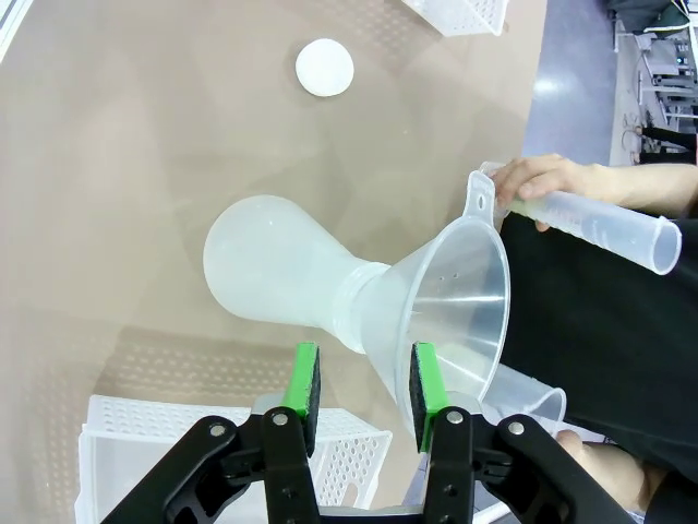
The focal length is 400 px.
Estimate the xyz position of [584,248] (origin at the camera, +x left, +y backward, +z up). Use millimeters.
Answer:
(-294, -442, 25)

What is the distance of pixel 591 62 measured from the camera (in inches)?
92.44

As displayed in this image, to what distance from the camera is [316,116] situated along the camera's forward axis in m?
0.34

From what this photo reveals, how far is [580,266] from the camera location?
44.1 centimetres

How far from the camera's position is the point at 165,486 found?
7.4 cm

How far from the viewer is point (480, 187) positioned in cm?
16.3

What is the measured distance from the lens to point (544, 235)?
487 millimetres

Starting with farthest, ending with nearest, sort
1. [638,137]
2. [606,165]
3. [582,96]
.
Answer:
1. [638,137]
2. [606,165]
3. [582,96]

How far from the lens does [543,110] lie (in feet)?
6.58

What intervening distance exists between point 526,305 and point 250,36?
17.85 inches

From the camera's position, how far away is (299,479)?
0.08m

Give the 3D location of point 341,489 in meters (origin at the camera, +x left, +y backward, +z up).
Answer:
(0.011, -0.397, -0.248)

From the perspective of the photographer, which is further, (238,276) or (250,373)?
(250,373)

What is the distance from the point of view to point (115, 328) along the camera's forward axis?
0.888 feet

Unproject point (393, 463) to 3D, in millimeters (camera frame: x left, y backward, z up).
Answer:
(-57, -497, -268)

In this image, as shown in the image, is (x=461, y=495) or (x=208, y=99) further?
(x=208, y=99)

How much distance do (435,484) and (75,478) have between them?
354 mm

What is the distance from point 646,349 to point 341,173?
39.5cm

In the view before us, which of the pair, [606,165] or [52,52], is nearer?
[52,52]

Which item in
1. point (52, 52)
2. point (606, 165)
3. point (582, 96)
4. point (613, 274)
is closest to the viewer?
point (52, 52)

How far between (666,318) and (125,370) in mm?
552

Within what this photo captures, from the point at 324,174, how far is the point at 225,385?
213 millimetres

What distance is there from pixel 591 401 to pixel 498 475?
41.3cm
